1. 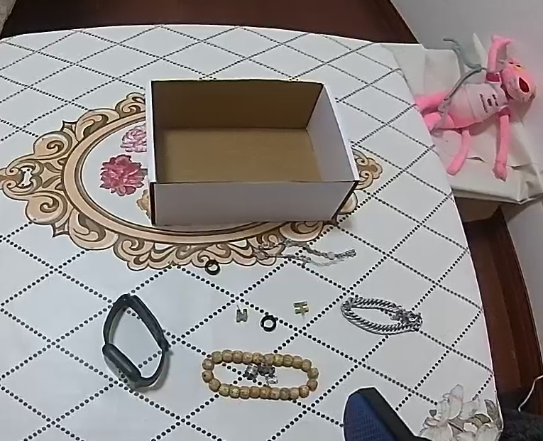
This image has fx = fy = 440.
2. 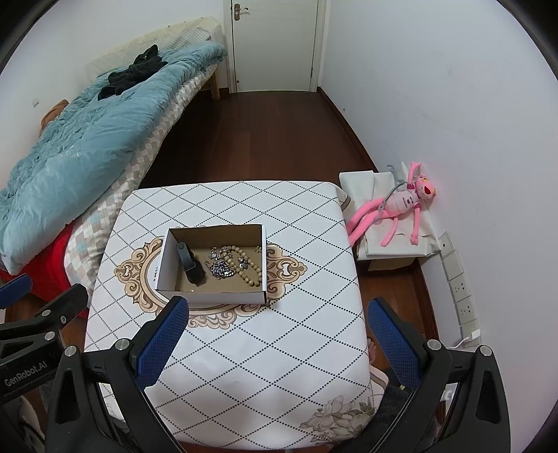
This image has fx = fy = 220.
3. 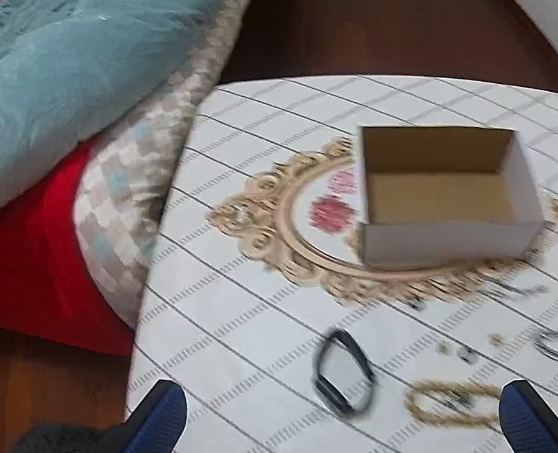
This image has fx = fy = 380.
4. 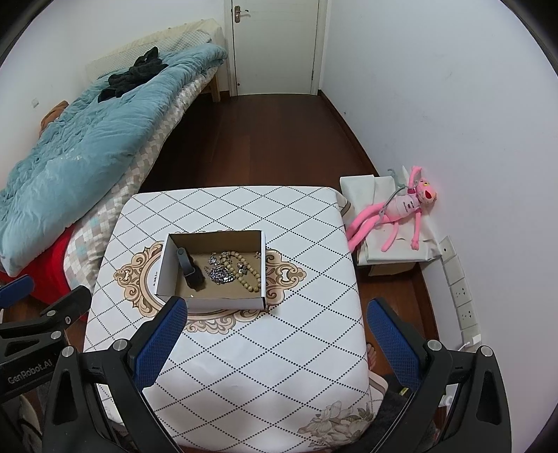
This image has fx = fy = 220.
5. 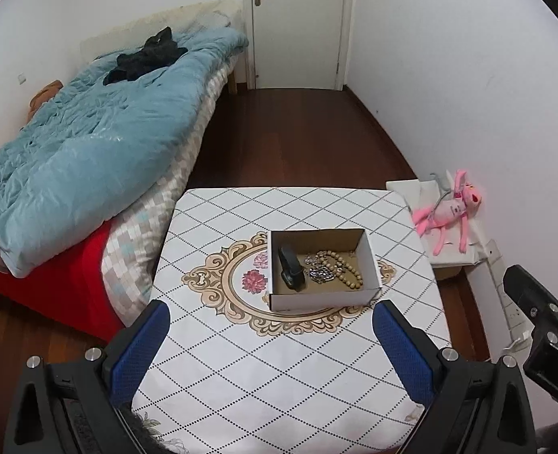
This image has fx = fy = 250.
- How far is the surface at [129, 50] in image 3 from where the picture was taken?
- 46.9cm, roughly.
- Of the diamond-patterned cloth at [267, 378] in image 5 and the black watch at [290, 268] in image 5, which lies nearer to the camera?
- The diamond-patterned cloth is the nearer one.
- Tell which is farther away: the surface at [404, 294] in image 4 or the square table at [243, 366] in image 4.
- The surface at [404, 294] in image 4 sits farther back.
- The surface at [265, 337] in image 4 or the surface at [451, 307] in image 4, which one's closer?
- The surface at [265, 337] in image 4 is nearer the lens.
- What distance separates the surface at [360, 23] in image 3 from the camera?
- The camera is 139.4cm from the surface at [360, 23] in image 3.
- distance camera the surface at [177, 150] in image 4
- Its depth is about 136.7cm.
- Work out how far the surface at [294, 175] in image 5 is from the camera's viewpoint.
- Maybe 129.9cm.
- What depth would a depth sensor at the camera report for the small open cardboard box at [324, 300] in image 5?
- It's roughly 37.2cm from the lens.
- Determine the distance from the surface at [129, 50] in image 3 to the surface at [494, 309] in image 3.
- 55.5cm
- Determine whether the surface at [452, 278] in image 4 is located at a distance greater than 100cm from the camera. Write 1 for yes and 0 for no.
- 0
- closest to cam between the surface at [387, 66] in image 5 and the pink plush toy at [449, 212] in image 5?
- The pink plush toy at [449, 212] in image 5.
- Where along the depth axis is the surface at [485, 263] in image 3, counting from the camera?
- About 33.8cm.
